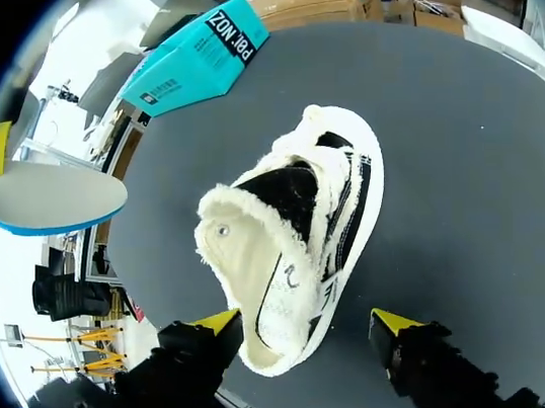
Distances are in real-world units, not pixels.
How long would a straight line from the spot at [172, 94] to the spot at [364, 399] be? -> Approx. 0.61 m.
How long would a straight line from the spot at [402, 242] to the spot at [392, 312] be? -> Approx. 0.07 m.
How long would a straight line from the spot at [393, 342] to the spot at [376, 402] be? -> Approx. 0.16 m.
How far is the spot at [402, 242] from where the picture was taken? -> Approx. 0.16 m.
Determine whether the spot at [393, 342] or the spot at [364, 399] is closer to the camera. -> The spot at [393, 342].
